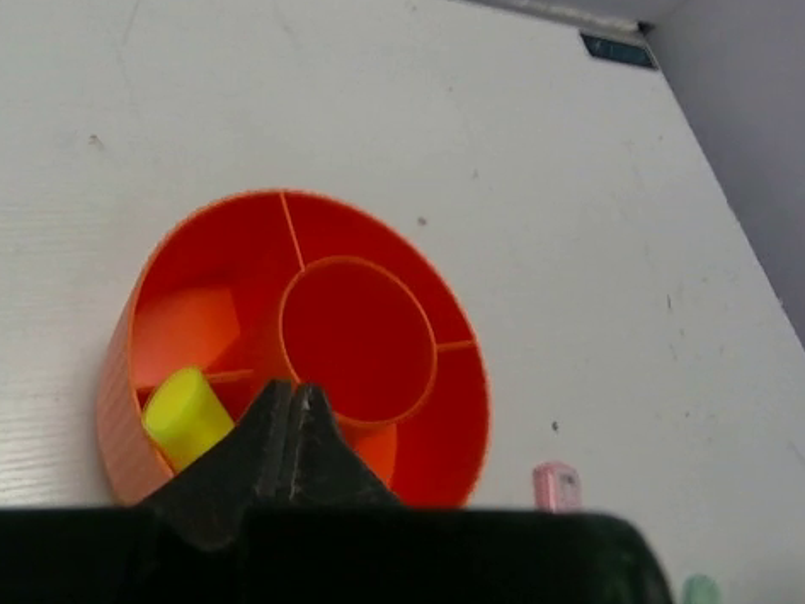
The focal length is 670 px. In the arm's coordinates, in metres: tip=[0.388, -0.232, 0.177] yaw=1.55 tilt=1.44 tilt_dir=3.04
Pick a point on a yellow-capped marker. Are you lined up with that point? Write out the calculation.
Yellow-capped marker: pixel (186, 417)
Spot straight below the gripper: (121, 540)
Offset right in the image ~ -0.008 m (measured in the arm's xy plane; from this camera angle, the point appears right of the landing spot)
Offset up in the image ~ 0.014 m
Image right, in the arm's axes = (cos(yaw), sin(yaw)) = (cos(1.55), sin(1.55)) = (0.021, 1.000)
Image up, in the arm's axes = (-sin(yaw), cos(yaw)) = (-1.000, 0.021)
Move = offset right * image right + offset up * image up = -0.008 * (0.021, 1.000) + 0.014 * (-1.000, 0.021) = (-0.014, -0.008) m
Goal = tip + move = (0.388, -0.232) + (-0.014, -0.008) = (0.374, -0.240) m
Length of the move = sqrt((-0.014)**2 + (-0.008)**2) = 0.016 m
Lined up (within 0.02 m)? 0.016 < 0.02, so yes
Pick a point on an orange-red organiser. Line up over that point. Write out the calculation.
Orange-red organiser: pixel (322, 288)
Spot straight below the gripper: (121, 540)
Offset right in the image ~ 0.036 m
Offset up in the image ~ 0.071 m
Image right, in the arm's axes = (cos(yaw), sin(yaw)) = (cos(1.55), sin(1.55)) = (0.021, 1.000)
Image up, in the arm's axes = (-sin(yaw), cos(yaw)) = (-1.000, 0.021)
Move = offset right * image right + offset up * image up = 0.036 * (0.021, 1.000) + 0.071 * (-1.000, 0.021) = (-0.070, 0.037) m
Goal = tip + move = (0.388, -0.232) + (-0.070, 0.037) = (0.318, -0.195) m
Length of the move = sqrt((-0.070)**2 + 0.037**2) = 0.079 m
Already lined up (within 0.02 m)? 0.079 >= 0.02, so no
